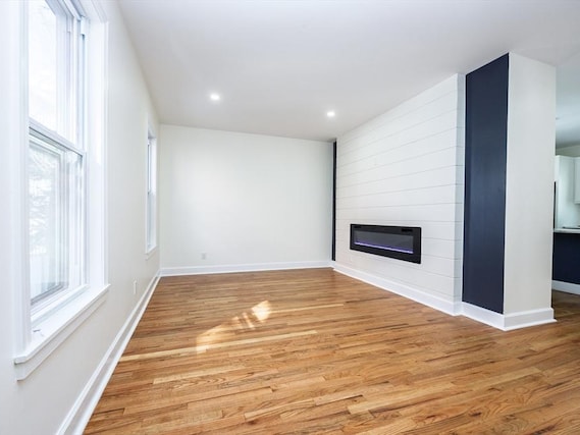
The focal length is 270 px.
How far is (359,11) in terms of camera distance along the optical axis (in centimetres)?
209

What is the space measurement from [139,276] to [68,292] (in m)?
1.53

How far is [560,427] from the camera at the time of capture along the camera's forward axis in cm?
145

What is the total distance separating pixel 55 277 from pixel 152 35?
2173mm

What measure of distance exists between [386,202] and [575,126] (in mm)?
3984

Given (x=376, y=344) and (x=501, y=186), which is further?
(x=501, y=186)

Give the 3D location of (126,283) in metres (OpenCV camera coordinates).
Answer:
(-1.42, 0.58, 2.32)

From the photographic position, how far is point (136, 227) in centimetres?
266

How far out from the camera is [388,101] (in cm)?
377

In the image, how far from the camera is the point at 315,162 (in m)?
5.83

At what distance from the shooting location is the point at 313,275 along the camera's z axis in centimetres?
505

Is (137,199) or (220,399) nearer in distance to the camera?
(220,399)

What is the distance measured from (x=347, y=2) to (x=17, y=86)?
2.08m

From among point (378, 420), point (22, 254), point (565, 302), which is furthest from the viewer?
point (565, 302)

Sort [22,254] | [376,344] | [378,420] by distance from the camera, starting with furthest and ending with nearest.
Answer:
[376,344] > [378,420] > [22,254]

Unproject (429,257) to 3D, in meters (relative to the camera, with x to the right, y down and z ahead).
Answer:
(1.74, 0.50, 3.39)

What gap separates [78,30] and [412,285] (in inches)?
161

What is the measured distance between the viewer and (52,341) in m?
1.07

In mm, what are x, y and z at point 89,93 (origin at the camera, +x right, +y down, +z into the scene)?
(-1215, -752, 1611)

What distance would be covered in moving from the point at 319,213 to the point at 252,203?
149 centimetres

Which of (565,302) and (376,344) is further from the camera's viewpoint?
(565,302)

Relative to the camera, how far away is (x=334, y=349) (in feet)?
7.31

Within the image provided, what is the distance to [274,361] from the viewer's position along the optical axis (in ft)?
6.71
